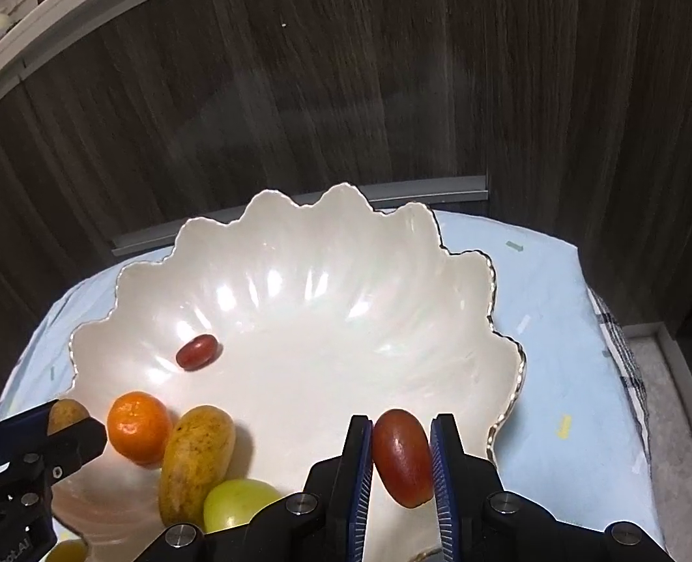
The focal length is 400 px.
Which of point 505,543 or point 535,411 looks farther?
point 535,411

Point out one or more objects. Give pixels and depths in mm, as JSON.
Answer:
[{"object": "pale blue cloth", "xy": [552, 342], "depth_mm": 223}, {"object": "scalloped white ceramic bowl", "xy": [291, 258], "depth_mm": 292}]

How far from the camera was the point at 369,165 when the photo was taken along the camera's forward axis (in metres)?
0.476

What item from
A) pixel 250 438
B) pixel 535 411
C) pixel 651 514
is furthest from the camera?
pixel 250 438

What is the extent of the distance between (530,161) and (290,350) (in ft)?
1.216

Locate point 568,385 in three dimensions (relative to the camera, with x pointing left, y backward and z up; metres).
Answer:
(-0.127, -0.200, -0.059)

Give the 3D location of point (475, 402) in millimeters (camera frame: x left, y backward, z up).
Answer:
(-59, -172, -56)

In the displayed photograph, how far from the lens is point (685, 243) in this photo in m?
0.482

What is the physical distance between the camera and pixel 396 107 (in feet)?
1.377

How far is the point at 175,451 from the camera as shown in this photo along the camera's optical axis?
178 mm

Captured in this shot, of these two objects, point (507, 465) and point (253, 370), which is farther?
point (253, 370)

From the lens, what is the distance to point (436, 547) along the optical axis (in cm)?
11.7

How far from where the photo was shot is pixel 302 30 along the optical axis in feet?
1.186

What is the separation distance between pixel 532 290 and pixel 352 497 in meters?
0.222

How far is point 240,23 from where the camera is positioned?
356 millimetres

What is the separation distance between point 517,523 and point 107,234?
67.5 cm

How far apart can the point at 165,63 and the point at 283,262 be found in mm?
308

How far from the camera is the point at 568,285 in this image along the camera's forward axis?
247 mm
